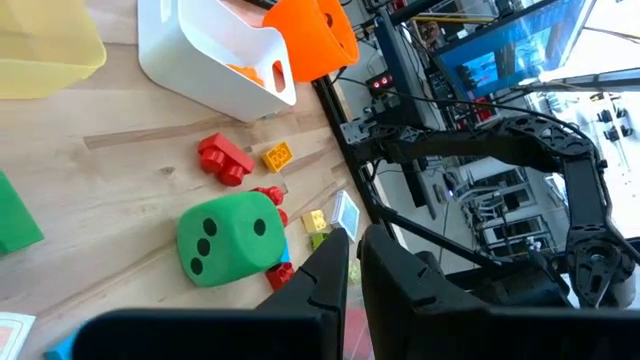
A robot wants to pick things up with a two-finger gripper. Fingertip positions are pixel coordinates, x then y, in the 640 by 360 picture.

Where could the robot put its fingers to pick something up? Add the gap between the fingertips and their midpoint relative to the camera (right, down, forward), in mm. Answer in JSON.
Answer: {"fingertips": [[219, 195], [244, 282]], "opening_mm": 90, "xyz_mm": [-91, 55, 321]}

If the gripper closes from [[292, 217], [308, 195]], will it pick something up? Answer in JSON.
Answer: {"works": false, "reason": "misses"}

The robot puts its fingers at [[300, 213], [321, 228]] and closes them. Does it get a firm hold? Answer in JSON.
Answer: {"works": true}

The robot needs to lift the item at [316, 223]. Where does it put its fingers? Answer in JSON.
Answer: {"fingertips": [[296, 209], [324, 235]]}

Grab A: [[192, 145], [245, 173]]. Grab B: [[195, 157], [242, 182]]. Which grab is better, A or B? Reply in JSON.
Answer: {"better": "A", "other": "blocked"}

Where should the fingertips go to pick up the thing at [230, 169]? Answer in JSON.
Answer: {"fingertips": [[191, 147], [245, 179]]}

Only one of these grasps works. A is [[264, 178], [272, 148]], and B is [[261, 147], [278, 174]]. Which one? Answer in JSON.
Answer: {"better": "B", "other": "finger_hits_object"}

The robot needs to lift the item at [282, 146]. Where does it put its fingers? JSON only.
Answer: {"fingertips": [[263, 144], [281, 174]]}

